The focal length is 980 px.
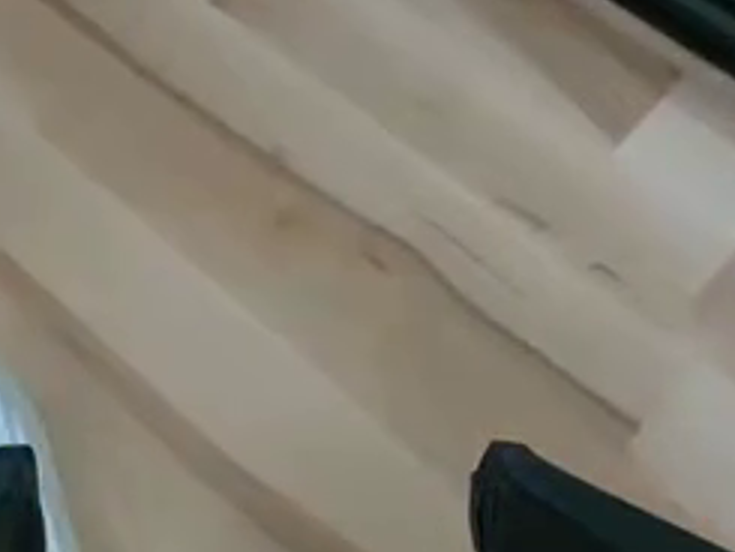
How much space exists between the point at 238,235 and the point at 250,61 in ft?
0.24

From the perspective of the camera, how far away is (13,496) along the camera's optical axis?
86mm

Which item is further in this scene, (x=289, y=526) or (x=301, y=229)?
(x=301, y=229)

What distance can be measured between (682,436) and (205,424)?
161 mm

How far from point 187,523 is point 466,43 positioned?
212 mm

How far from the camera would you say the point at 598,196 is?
37.8cm

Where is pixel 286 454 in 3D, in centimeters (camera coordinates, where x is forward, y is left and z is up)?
(34.1, 2.9, -6.2)

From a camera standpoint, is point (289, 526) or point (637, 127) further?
point (637, 127)

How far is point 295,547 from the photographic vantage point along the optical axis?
33.1 centimetres

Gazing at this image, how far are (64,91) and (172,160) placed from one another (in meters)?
0.06

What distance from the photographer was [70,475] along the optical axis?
1.098 ft

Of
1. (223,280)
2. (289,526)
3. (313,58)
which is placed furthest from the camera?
(313,58)

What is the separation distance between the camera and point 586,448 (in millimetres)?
347

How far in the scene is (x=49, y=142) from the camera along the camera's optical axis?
0.38 metres

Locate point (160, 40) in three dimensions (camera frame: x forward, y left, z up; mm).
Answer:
(396, 85, 96)

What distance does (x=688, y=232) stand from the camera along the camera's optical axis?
374 mm

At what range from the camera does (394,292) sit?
36.3cm

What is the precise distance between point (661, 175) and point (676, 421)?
9.0 cm

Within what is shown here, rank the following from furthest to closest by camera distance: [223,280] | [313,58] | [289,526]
[313,58] > [223,280] > [289,526]

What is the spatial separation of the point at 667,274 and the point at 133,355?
7.53 inches

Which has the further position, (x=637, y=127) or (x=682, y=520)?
(x=637, y=127)

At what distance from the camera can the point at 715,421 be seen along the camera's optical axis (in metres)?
0.35

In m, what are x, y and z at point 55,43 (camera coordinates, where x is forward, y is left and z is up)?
(0.394, 0.129, 0.097)
